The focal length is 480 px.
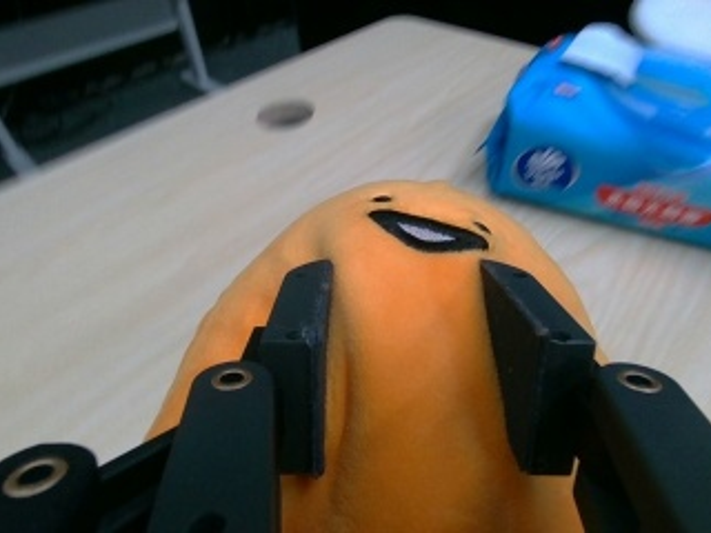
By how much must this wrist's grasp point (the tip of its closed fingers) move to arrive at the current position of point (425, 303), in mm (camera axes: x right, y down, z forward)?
(3, 0, -16)

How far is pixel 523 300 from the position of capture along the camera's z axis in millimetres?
84

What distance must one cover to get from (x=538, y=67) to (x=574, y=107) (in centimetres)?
3.8

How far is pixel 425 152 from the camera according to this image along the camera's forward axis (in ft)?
1.188

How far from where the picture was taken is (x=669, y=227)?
0.883 ft

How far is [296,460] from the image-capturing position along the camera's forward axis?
7.6cm

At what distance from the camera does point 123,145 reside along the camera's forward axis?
0.398 meters

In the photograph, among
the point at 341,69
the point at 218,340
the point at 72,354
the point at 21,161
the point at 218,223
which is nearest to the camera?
the point at 218,340

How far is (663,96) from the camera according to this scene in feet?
0.893

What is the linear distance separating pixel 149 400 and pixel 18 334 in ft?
0.313

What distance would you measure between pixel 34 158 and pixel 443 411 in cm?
202.2

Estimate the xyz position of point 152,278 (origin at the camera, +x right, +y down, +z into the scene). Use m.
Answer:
(-0.119, 0.007, 0.285)

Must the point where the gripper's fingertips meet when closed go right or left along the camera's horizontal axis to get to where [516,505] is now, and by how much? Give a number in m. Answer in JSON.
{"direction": "right", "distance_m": 0.018}

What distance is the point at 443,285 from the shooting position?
102mm

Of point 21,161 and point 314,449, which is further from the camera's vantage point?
point 21,161

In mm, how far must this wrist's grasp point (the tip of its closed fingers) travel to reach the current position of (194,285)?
196

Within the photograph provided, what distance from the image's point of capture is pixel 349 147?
373mm

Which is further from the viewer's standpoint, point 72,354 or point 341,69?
point 341,69

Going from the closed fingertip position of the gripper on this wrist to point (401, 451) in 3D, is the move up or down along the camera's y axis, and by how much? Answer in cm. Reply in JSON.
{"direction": "down", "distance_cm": 2.6}

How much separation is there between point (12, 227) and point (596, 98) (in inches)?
14.98

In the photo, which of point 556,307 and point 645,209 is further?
point 645,209

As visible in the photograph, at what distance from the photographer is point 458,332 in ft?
0.314

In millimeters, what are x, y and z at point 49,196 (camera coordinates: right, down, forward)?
(-222, -51, 351)

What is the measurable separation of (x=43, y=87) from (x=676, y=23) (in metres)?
2.176

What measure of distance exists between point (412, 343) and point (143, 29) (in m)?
2.072

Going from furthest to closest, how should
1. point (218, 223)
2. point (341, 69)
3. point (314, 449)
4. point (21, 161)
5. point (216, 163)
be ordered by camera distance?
point (21, 161), point (341, 69), point (216, 163), point (218, 223), point (314, 449)

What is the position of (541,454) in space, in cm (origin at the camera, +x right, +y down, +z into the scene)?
(3.0, 3.0, 7.7)
